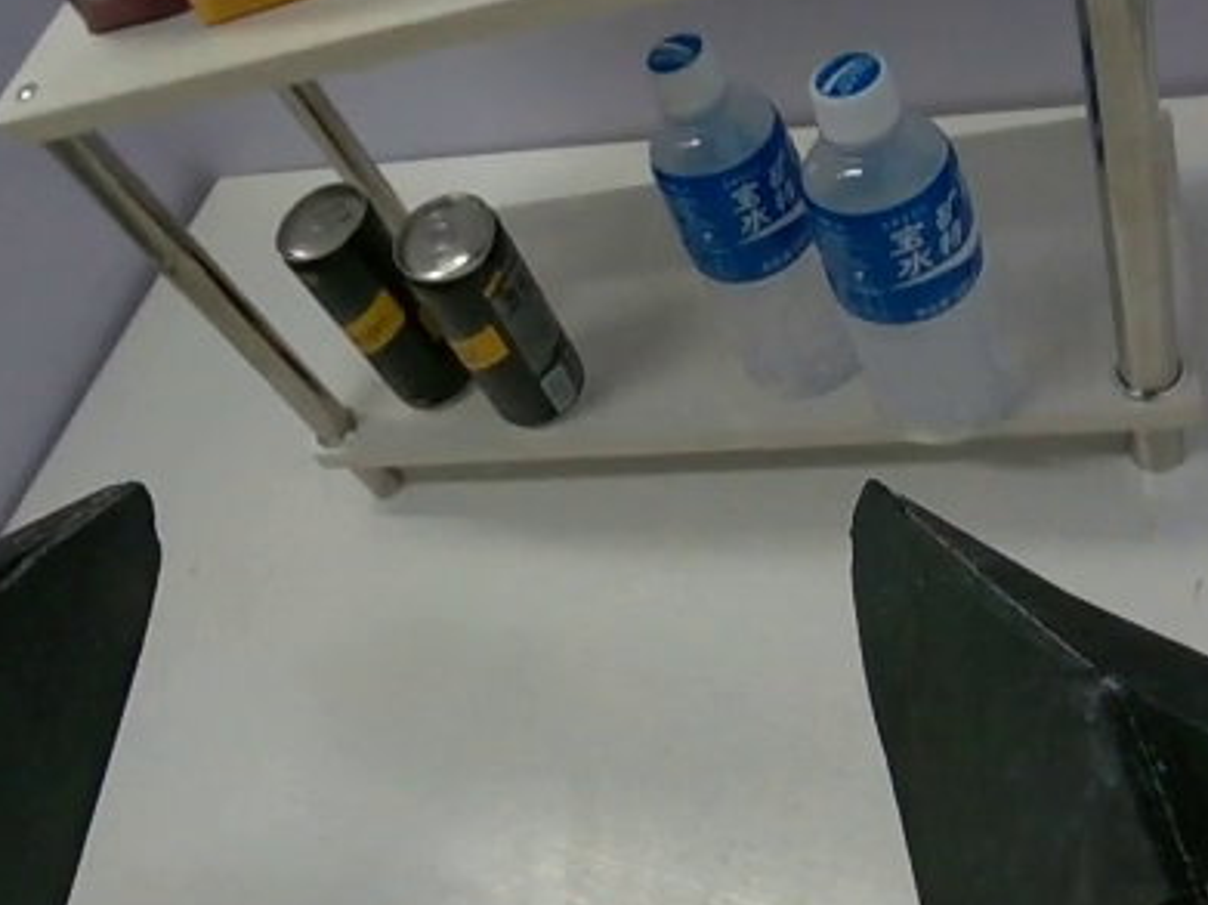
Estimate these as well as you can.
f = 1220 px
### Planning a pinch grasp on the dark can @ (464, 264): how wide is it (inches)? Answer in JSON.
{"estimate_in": 2.0}

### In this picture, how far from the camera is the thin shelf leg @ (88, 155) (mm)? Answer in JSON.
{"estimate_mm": 588}

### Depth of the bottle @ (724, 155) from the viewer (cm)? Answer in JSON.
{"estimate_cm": 51.8}

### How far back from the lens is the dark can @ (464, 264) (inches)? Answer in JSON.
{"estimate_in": 22.8}

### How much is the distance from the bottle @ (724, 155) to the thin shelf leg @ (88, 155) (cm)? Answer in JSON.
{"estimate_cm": 30.7}

